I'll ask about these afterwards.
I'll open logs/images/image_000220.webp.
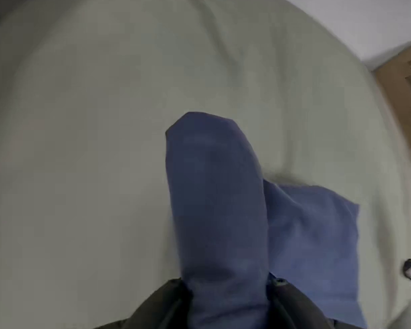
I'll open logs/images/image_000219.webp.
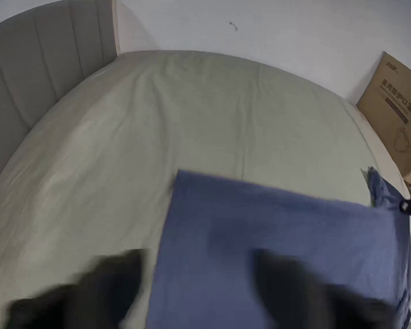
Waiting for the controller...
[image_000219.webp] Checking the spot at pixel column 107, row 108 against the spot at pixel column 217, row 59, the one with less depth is the spot at pixel column 107, row 108.
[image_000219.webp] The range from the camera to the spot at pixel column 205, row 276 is fifteen centimetres.
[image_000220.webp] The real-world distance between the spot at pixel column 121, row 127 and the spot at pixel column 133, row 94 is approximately four centimetres.
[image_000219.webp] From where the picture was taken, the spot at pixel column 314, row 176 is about twenty-seven centimetres away.
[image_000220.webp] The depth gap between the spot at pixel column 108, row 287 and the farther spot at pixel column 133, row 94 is five centimetres.
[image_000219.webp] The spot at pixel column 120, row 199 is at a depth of twenty centimetres.
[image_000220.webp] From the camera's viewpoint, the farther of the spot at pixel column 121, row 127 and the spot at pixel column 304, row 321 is the spot at pixel column 121, row 127.
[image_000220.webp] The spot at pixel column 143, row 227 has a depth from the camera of twelve centimetres.
